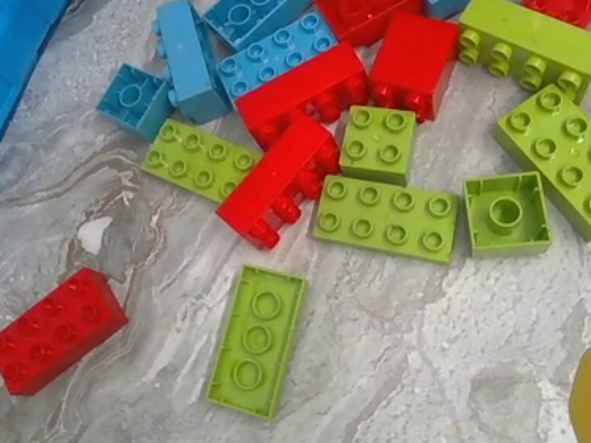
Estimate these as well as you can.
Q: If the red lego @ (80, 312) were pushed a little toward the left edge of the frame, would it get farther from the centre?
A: yes
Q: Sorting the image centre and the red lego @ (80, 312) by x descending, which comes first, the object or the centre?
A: the centre
